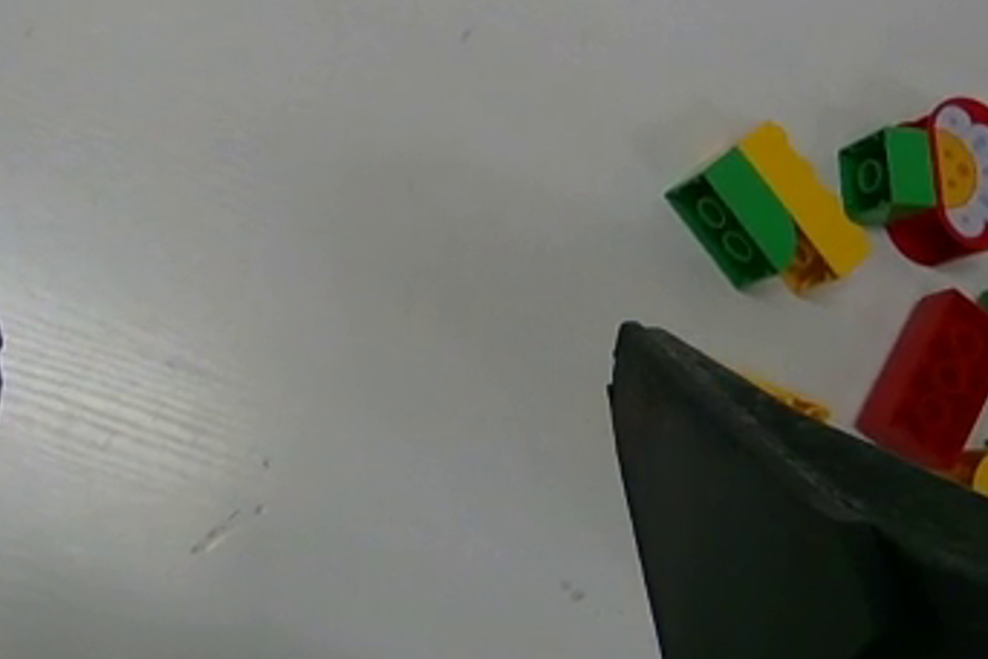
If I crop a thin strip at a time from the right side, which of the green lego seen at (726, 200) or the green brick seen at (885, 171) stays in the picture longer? the green lego
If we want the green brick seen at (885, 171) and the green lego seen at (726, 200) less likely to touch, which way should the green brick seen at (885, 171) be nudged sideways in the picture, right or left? right
